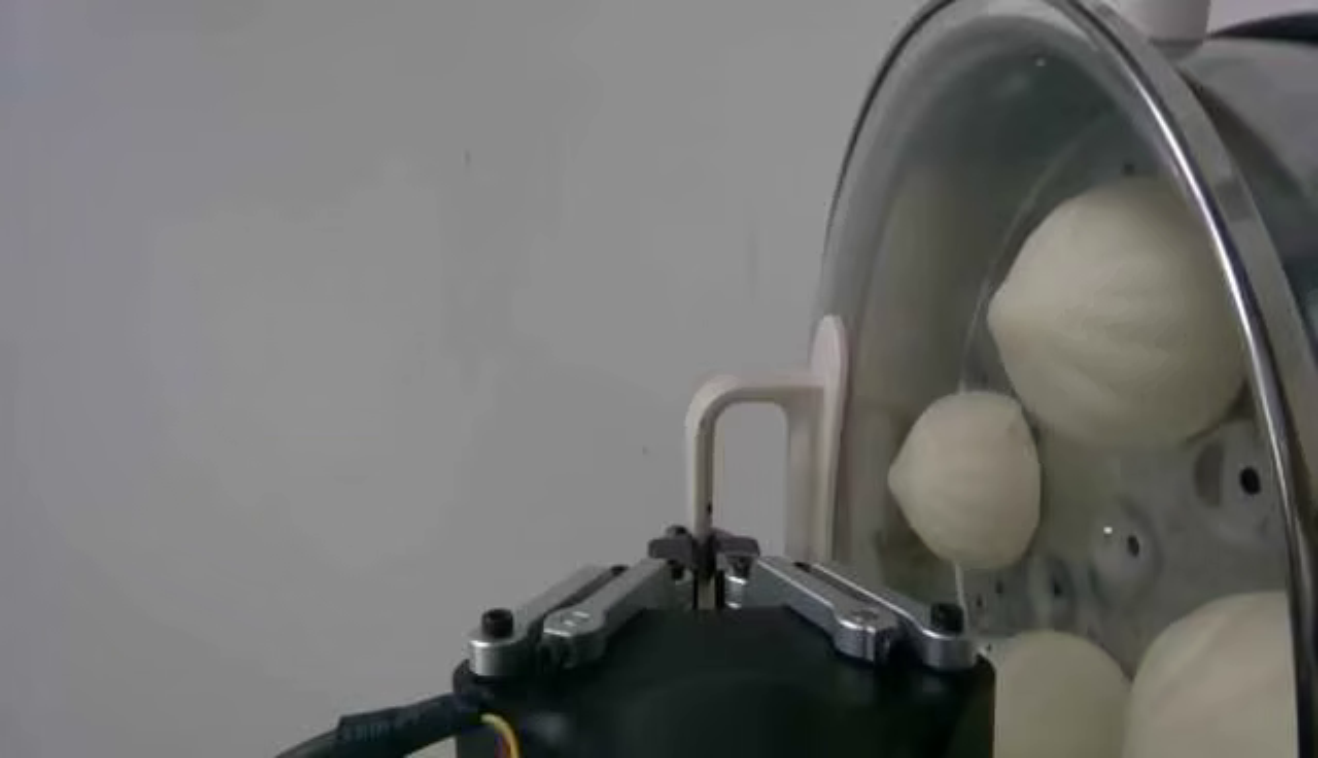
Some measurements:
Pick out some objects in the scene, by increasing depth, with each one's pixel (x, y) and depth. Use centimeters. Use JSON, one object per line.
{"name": "white steamed bun", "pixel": [1218, 682], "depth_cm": 13.3}
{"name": "white steamed bun", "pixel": [1113, 324], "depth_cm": 18.0}
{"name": "white steamed bun", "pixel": [1057, 695], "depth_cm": 21.8}
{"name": "white steamed bun", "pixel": [964, 476], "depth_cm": 27.5}

